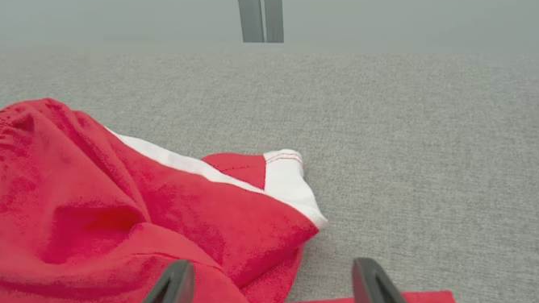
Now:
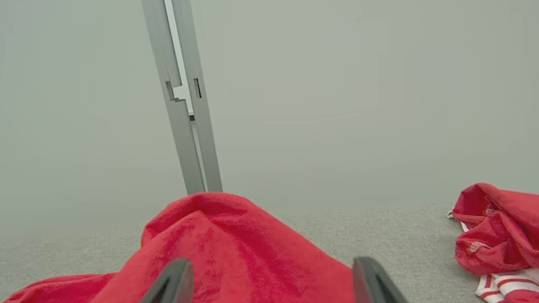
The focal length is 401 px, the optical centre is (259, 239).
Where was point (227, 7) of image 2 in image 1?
out of view
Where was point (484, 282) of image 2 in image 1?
out of view
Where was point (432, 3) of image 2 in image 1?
out of view
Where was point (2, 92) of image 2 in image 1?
out of view
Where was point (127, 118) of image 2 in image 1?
out of view
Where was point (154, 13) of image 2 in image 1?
out of view
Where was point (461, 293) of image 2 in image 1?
out of view
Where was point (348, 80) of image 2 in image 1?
out of view
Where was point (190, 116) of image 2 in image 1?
out of view
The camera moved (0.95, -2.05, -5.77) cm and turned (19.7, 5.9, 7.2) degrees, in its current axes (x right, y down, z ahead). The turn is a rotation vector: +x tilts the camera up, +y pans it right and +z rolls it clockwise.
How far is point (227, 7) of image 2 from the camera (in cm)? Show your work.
In image 1: out of view, so can't triangulate
Depth by eye ≈ 66.9 cm
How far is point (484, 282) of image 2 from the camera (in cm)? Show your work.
In image 1: out of view, so can't triangulate
Depth by eye ≈ 31.1 cm
